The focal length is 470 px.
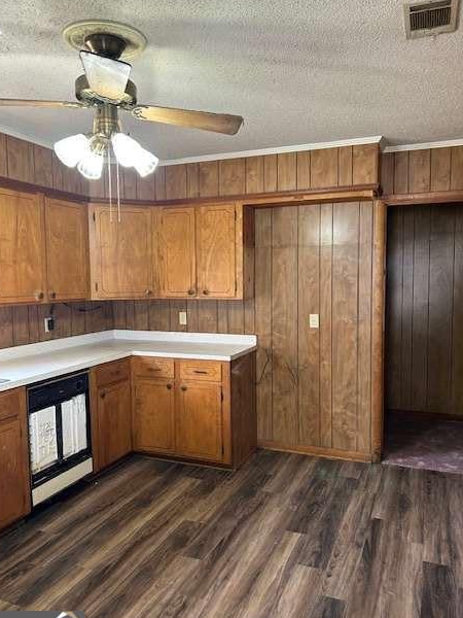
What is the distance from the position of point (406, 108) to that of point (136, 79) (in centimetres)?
159

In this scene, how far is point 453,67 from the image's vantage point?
225cm

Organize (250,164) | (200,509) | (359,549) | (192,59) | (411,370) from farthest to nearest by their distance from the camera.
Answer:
1. (411,370)
2. (250,164)
3. (200,509)
4. (359,549)
5. (192,59)

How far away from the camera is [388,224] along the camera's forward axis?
501 centimetres

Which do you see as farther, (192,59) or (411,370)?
(411,370)

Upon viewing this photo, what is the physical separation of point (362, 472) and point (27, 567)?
94.8 inches

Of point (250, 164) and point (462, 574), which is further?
point (250, 164)

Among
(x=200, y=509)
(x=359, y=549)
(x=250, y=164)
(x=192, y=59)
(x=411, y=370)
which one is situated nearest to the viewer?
(x=192, y=59)

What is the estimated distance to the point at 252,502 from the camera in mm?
3194

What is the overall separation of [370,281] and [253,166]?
1312mm

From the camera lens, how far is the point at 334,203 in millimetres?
3795

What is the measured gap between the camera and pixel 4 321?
3446 millimetres

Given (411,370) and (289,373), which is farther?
(411,370)

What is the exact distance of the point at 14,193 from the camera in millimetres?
3196

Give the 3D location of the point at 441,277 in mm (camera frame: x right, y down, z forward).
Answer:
(2158, -321, 4851)

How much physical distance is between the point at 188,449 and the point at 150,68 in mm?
2733

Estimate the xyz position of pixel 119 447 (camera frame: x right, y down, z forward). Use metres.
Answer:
(-0.89, 1.11, 3.77)

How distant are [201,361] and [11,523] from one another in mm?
1629

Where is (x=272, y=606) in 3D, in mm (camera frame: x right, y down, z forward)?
(190, 1389, 2197)

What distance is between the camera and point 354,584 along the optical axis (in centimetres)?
234

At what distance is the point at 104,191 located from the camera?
13.0ft

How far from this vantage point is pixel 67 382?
10.4ft

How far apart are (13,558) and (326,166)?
3242mm
